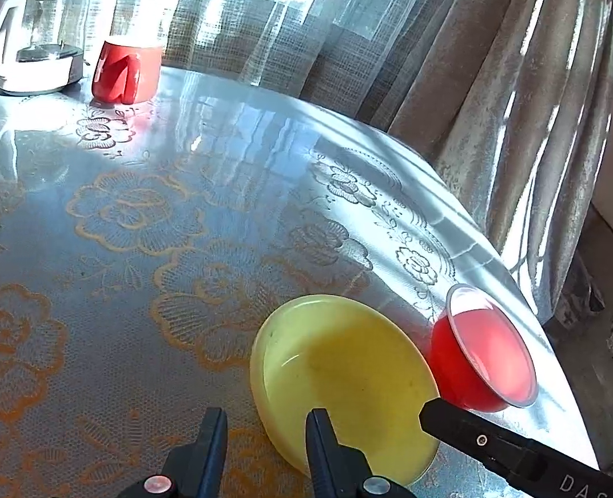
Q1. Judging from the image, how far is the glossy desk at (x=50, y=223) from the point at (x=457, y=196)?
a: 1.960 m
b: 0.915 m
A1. b: 0.915 m

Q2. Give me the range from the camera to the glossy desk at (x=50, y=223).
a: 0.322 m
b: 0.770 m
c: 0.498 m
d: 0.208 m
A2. d: 0.208 m

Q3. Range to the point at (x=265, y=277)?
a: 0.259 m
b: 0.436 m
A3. a: 0.259 m

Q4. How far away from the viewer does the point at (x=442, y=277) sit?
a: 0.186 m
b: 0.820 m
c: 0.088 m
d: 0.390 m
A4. d: 0.390 m

